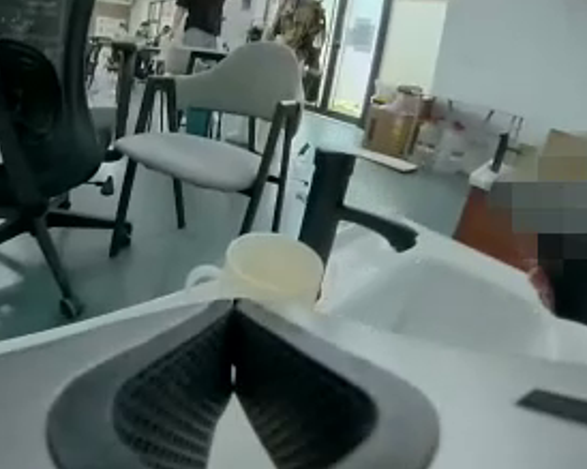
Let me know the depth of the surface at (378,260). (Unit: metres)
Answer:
About 0.506 metres.
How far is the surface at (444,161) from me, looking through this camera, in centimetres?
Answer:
About 330.3 centimetres.
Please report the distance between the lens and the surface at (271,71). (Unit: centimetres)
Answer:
About 96.7 centimetres.
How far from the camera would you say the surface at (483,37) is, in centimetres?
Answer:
About 292.8 centimetres.
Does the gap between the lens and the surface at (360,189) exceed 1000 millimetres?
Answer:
Yes.
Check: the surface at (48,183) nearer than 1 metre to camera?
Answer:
Yes.
